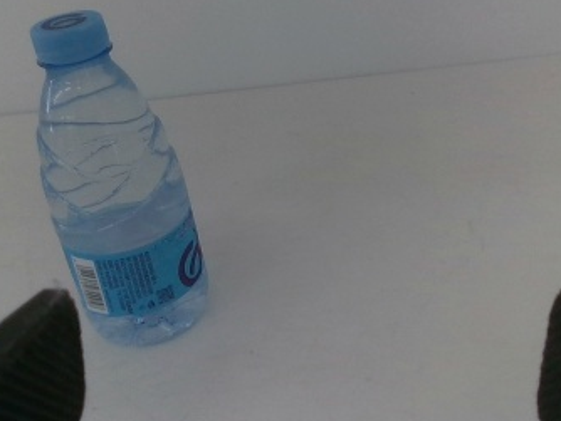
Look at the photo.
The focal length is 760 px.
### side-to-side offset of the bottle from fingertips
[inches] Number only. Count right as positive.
-3.0

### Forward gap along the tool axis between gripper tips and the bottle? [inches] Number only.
8.4

